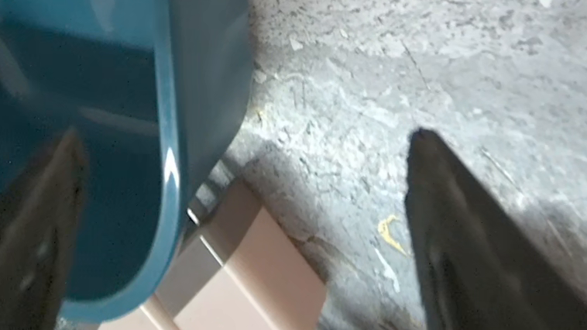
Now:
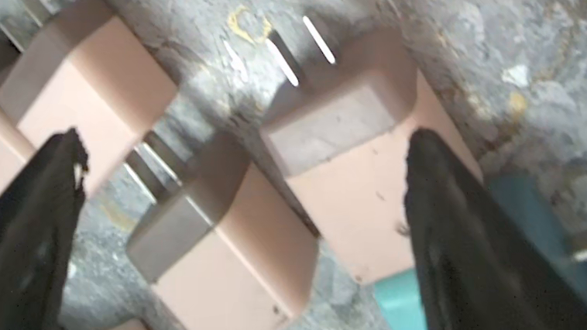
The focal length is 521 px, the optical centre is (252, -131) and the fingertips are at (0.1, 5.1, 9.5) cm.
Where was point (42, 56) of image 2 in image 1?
[200, 257]
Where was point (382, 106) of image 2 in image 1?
out of view
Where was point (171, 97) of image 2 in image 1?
[322, 300]
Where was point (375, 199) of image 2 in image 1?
out of view
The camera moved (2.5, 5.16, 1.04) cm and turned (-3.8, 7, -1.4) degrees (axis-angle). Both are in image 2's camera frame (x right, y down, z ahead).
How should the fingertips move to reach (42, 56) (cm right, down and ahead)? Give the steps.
Match in image 1: (200, 257)
Lens distortion: small, but non-square pixels can throw off triangulation
Depth ~ 16.3 cm
Right of the camera ~ -6.6 cm
Down from the camera ~ 5.5 cm
Offset = (right, down, depth) - fingertips = (-6.6, 5.5, 16.3) - (0.1, 5.1, 9.5) = (-6.7, 0.4, 6.8) cm
Between the fingers? no
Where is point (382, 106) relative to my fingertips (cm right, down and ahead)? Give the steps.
Match in image 1: out of view, so can't triangulate
Depth ~ 12.9 cm
Right of the camera ~ 3.2 cm
Down from the camera ~ 5.5 cm
Offset = (right, down, depth) - fingertips = (3.2, 5.5, 12.9) - (0.1, 5.1, 9.5) = (3.1, 0.4, 3.4) cm
Between the fingers? no
